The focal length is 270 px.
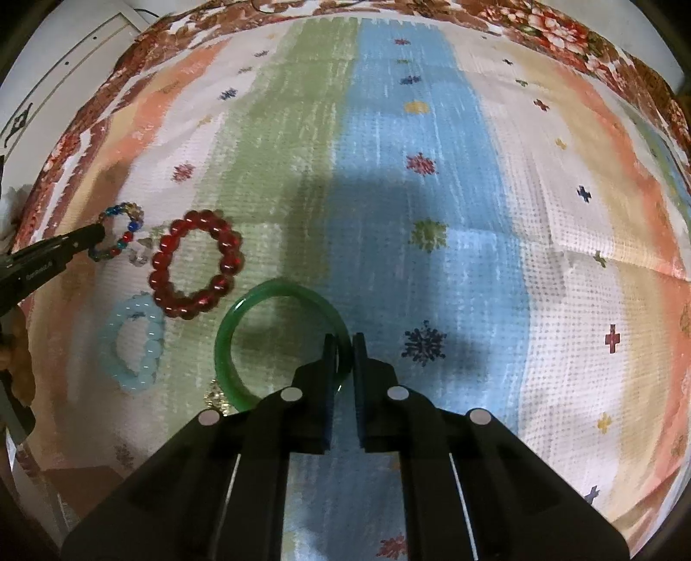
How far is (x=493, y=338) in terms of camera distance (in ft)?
0.396

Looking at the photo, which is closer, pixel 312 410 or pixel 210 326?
pixel 312 410

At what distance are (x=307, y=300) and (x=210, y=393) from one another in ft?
0.257

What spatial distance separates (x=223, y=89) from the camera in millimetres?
220

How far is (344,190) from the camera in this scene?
0.518 feet

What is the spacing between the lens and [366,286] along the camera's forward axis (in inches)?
5.40

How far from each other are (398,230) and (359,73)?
188mm

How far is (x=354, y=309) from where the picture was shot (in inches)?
5.28

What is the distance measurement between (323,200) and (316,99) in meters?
0.116

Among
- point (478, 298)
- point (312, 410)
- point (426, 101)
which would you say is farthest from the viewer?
point (426, 101)

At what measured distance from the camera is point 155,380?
127mm

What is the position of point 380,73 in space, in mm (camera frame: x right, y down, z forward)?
(34, -204, 203)

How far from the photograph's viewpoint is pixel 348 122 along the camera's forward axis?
178 mm

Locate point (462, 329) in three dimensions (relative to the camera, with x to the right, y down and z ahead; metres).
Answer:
(0.060, 0.026, 0.125)

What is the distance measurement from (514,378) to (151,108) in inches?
18.81

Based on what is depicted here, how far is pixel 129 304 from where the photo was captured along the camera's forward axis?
14.5 centimetres

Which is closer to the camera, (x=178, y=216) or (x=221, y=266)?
(x=221, y=266)

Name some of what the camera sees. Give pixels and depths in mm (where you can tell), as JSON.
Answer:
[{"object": "small gold charm", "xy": [214, 395], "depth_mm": 124}, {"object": "green bangle", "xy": [239, 312]}]
